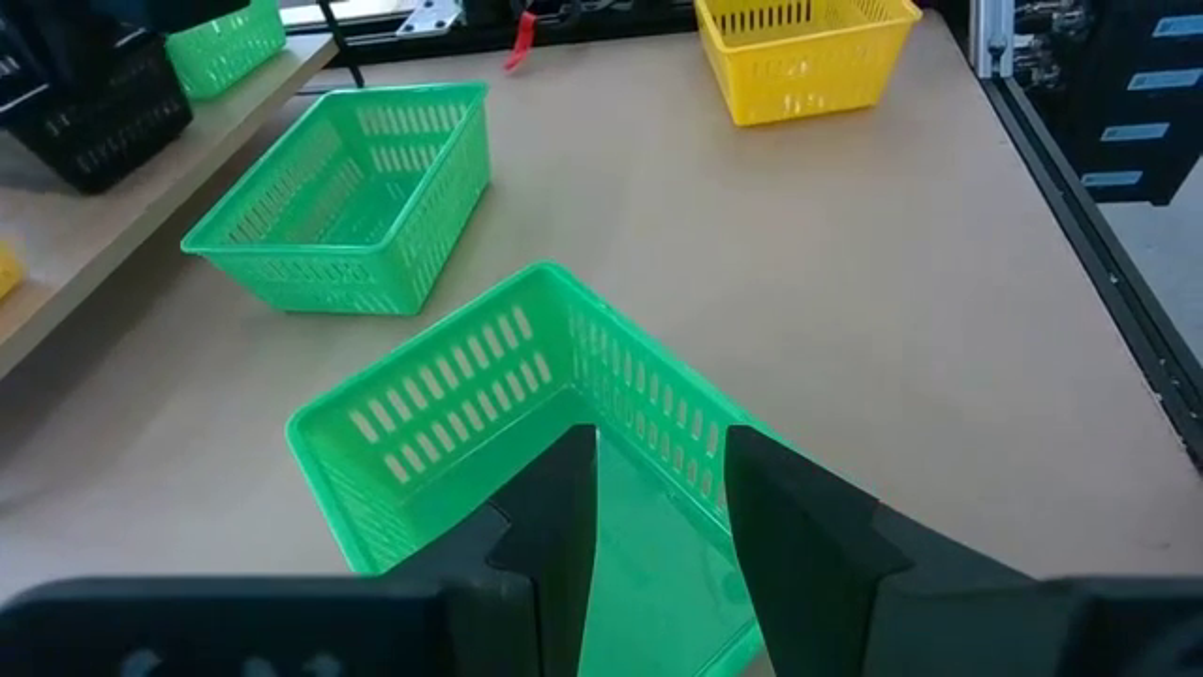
Planning a pinch grasp: is the green basket seen at x=403, y=130 narrower than the 20 centimeters finger gap?
Yep
How distant is the yellow basket seen at x=799, y=53 from the black basket seen at x=94, y=132 in cm?
~41.9 centimeters
